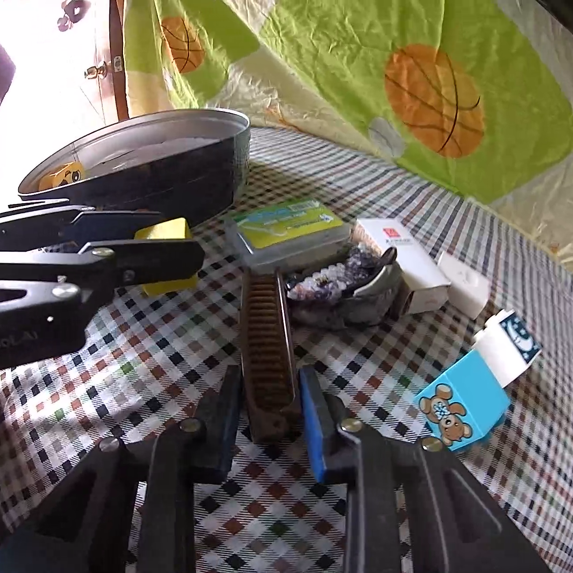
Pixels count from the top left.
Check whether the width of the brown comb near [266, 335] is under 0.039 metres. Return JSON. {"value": true}
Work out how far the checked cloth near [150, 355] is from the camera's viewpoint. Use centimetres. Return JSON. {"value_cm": 13.5}
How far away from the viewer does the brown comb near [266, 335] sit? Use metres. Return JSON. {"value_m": 0.126}
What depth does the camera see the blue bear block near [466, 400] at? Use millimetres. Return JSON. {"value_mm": 90}
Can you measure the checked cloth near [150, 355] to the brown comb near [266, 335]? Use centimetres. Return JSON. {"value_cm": 6.4}
